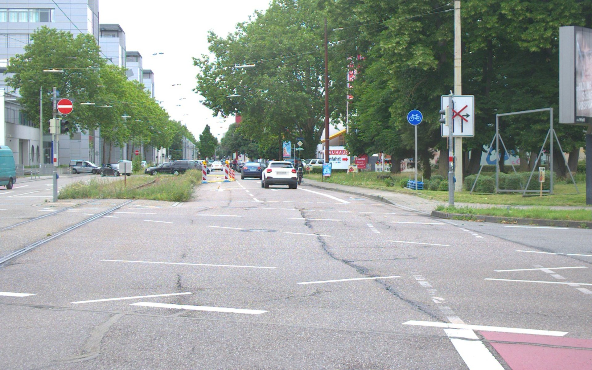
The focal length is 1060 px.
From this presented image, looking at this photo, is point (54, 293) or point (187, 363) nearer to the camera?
point (187, 363)

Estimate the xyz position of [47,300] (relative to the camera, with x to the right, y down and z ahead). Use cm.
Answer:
(-270, 129, 1157)

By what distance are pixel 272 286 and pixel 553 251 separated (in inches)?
273

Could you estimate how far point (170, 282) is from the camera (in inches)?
523

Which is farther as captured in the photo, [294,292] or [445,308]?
[294,292]

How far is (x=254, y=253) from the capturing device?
17538 millimetres

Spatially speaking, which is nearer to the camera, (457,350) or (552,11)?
(457,350)

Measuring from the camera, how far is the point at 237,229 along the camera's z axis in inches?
921

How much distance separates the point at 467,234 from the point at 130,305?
41.0ft

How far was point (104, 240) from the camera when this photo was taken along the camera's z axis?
20.3m

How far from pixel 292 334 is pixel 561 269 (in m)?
6.76

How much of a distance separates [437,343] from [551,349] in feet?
3.06

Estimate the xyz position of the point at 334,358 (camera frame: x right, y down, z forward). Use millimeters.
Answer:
(317, 1380, 8281)

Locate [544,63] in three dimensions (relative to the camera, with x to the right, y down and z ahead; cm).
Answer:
(1413, -662, 5968)

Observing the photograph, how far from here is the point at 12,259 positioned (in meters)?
16.4

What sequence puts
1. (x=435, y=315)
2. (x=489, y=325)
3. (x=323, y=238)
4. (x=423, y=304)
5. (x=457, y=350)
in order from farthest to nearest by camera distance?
(x=323, y=238)
(x=423, y=304)
(x=435, y=315)
(x=489, y=325)
(x=457, y=350)

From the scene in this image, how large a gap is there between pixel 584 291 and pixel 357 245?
7.10m

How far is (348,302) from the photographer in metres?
11.5

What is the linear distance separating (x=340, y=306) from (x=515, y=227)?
47.1ft

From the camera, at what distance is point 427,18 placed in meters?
61.4

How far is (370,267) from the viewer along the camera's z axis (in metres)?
15.2

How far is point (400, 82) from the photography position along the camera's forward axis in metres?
60.0

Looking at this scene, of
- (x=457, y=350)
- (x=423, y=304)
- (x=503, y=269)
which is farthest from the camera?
(x=503, y=269)
